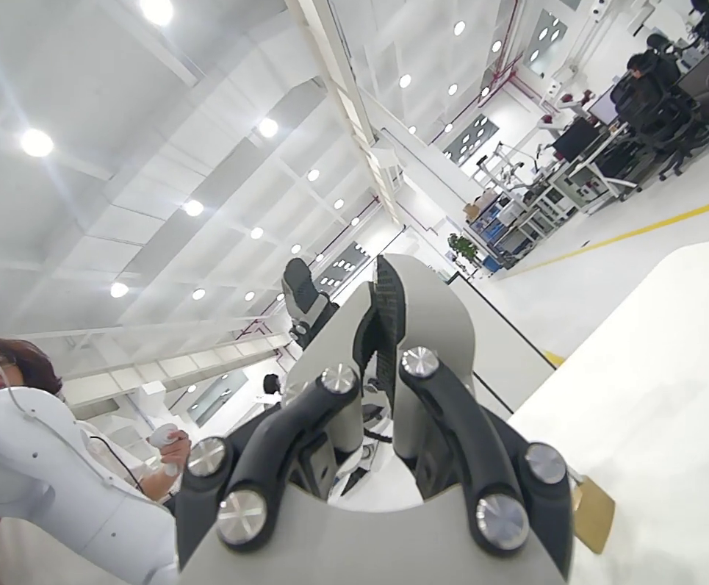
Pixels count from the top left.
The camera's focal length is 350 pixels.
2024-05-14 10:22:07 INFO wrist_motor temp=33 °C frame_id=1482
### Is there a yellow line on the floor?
Yes, a yellow line runs across the floor.

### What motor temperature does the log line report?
33 °C

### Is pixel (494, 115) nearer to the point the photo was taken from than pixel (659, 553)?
No

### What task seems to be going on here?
A robot gripper seems to be working at a white table with a brass-colored padlock on it.

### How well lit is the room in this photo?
Brightly lit

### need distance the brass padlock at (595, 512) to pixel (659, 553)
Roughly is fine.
5 cm

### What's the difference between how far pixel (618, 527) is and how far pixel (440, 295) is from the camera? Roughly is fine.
14 cm

